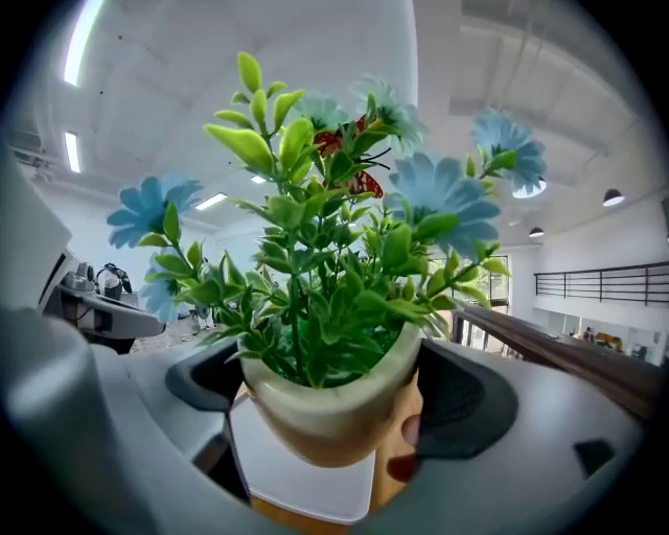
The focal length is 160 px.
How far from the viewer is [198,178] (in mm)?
3162
